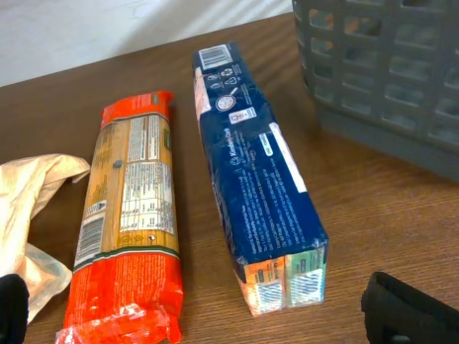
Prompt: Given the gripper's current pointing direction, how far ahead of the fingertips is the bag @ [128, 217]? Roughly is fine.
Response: 15 centimeters.

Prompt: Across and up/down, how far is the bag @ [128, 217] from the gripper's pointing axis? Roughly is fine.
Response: Left: 7 centimeters and down: 7 centimeters.

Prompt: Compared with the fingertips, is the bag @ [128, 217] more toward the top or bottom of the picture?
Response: Top.

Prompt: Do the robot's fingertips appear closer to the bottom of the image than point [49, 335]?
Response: No.

